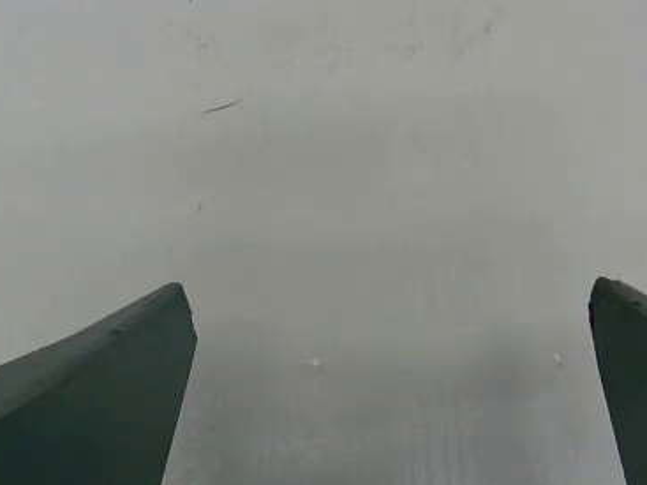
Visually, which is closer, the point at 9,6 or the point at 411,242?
the point at 411,242

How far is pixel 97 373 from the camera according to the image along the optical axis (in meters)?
0.107

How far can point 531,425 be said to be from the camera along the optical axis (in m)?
0.193

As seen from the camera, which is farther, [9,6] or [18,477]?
[9,6]

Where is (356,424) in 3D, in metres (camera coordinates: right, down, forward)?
(0.010, 0.050, 0.195)

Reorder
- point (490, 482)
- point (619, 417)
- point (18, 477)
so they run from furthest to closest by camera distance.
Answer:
point (490, 482)
point (619, 417)
point (18, 477)

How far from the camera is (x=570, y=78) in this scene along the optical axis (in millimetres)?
236

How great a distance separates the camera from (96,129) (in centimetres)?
23.5

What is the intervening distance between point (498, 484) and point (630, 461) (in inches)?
2.70

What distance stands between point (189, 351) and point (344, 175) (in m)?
0.092

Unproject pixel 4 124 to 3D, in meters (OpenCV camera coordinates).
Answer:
(-0.105, -0.039, 0.239)

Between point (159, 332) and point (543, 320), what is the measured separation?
0.395ft

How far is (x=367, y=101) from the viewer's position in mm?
234

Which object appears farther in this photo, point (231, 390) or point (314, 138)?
point (314, 138)

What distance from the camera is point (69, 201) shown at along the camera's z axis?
0.225 metres

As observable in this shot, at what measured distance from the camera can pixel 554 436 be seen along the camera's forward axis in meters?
0.192

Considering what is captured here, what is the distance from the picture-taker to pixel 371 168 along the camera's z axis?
0.224m

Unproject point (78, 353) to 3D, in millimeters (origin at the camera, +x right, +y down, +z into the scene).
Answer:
(-36, 16, 108)

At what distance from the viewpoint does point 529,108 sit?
23.3 centimetres

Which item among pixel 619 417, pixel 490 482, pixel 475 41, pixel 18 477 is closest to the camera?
pixel 18 477

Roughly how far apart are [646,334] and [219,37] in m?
0.184

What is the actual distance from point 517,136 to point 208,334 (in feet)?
0.390
